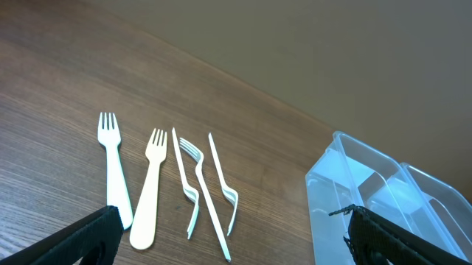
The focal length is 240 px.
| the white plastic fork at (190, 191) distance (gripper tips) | 8.0 inches |
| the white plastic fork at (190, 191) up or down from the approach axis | Down |
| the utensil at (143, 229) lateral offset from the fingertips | Left by 3.6 inches |
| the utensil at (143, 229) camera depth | 9.2 inches |
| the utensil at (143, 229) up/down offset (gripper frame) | Down by 4.5 inches |
